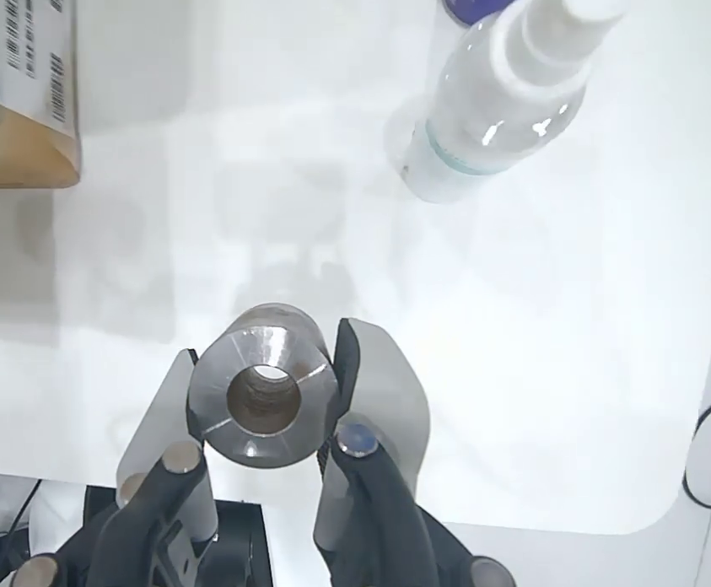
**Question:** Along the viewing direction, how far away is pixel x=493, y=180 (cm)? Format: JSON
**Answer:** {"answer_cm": 22.3}

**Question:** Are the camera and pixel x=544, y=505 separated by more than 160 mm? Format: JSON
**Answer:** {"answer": true}

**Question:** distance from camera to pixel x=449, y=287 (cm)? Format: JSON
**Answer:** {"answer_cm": 22.9}

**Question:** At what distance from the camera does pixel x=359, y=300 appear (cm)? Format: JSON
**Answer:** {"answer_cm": 23.0}

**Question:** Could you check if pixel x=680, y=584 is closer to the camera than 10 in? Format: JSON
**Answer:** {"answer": false}

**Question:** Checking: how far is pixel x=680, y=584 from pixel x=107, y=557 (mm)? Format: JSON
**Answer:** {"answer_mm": 1159}

